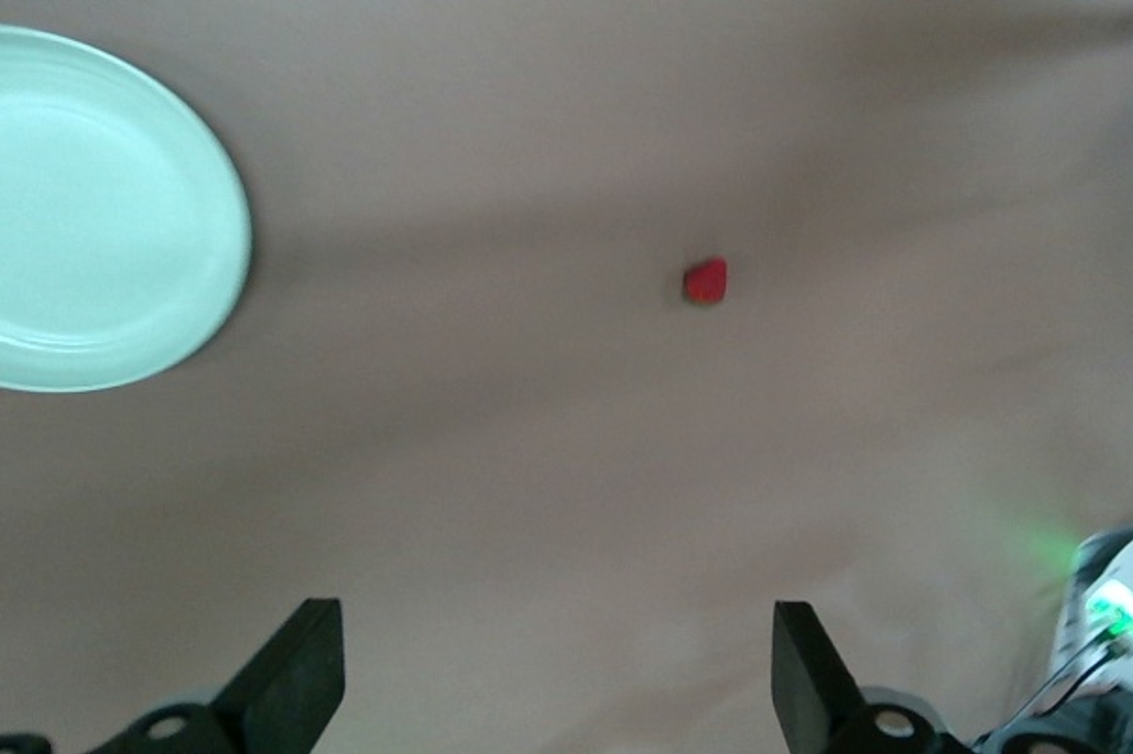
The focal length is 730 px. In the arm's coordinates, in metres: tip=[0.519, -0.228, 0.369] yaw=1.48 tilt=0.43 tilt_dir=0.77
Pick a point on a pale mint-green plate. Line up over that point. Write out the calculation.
Pale mint-green plate: pixel (122, 197)
Going straight down, the gripper lands at: (410, 254)
Error right in the image: about -0.159 m
Error up in the image: about 0.051 m
Image right, in the arm's axes = (cos(yaw), sin(yaw)) = (cos(1.48), sin(1.48)) = (0.091, 0.996)
Image up, in the arm's axes = (-sin(yaw), cos(yaw)) = (-0.996, 0.091)
Move = error right * image right + error up * image up = -0.159 * (0.091, 0.996) + 0.051 * (-0.996, 0.091) = (-0.065, -0.154) m
New position = tip + move = (0.519, -0.228) + (-0.065, -0.154) = (0.454, -0.382) m
Distance to move = sqrt((-0.065)^2 + (-0.154)^2) = 0.167 m
Lined up before moving (within 0.02 m)? 0.167 >= 0.02, so no
